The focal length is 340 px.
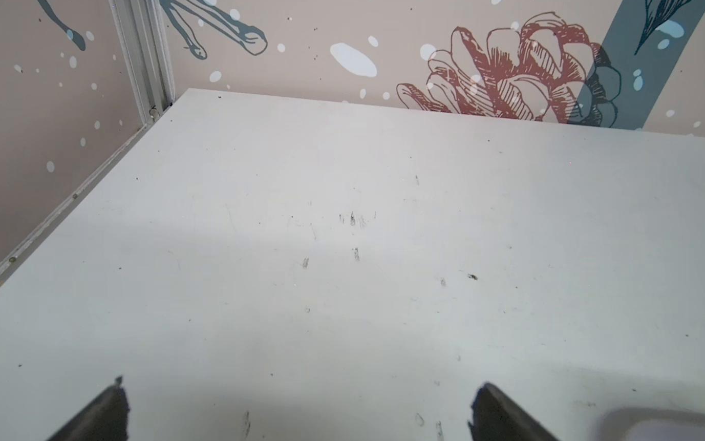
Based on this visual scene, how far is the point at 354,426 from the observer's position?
7.26 inches

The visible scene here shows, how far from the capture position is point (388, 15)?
412mm

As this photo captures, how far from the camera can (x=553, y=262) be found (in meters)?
0.292

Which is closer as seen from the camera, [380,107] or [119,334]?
[119,334]

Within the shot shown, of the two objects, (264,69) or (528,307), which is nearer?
(528,307)

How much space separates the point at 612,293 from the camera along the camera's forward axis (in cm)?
27.7

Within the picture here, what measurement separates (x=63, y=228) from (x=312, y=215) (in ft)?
0.657

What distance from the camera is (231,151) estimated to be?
1.134ft

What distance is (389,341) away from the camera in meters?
0.221

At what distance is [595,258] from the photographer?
0.986 feet

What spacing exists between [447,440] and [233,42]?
44.5cm

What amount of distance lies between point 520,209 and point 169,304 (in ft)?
0.981

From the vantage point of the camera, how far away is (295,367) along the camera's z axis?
200 mm

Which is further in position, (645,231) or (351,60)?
(351,60)

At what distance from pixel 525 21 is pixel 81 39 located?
0.494 metres

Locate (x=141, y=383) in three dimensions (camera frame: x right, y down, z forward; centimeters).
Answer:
(-11.7, 8.4, 17.8)

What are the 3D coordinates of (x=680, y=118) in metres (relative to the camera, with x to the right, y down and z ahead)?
(0.394, -0.118, 0.486)

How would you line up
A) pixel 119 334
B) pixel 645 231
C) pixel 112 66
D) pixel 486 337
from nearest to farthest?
pixel 119 334
pixel 486 337
pixel 645 231
pixel 112 66

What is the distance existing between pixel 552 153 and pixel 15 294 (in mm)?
500

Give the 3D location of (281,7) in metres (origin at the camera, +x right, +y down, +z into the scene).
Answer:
(-0.088, -0.243, 0.403)

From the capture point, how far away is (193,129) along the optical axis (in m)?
0.368

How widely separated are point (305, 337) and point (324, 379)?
2.6 centimetres

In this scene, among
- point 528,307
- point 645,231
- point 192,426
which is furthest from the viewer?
point 645,231
